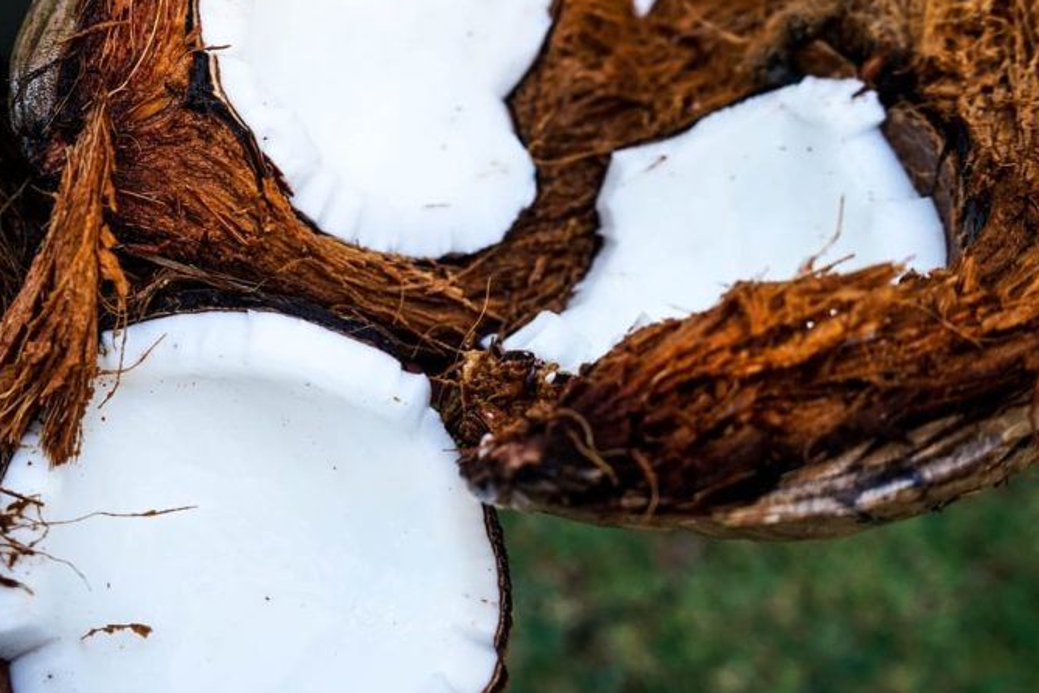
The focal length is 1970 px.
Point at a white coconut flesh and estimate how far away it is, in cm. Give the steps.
Position in the image: (741, 215)
Opposite edges: (507, 336), (889, 149)
Size in pixels = √((889 − 507)² + (336 − 149)²) = 425 px
True size ≈ 10.7 cm
Depth = focal length × true size / size in pixels = 1970 × 10.7 / 425 = 49.6 cm
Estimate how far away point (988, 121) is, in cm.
48.8
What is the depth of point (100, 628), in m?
0.448
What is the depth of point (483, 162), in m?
0.507
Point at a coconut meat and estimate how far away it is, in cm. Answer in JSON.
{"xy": [384, 27], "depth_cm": 50.2}
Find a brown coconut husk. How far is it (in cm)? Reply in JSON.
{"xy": [893, 344], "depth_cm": 43.0}
